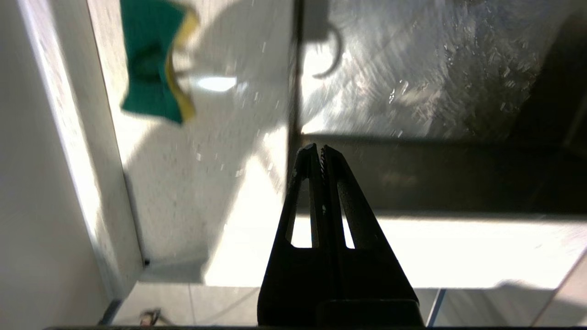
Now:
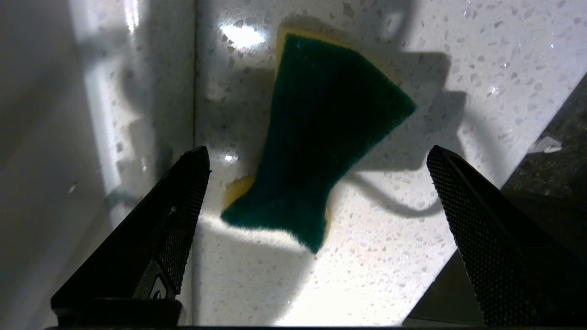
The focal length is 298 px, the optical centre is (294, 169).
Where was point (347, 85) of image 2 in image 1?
[164, 30]
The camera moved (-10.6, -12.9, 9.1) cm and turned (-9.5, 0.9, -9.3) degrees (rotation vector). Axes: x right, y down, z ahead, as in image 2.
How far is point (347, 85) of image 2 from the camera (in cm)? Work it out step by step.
In image 1: (164, 30)
Lens distortion: small
Without the rotation = (164, 30) rotated by (9.5, -0.9, 9.3) degrees = (175, -60)
Disparity in x = 175 - 347 = -172 px
Pixels from centre = 175 - 294 = -119 px
Depth = (focal length × move right - pixels from centre × move ahead) / disparity = (298 × (-10.6) - (-119) × 9.1) / (-172) = (-3158.8 - (-1082.9)) / (-172) = -2075.9 / (-172) = 12.1 cm
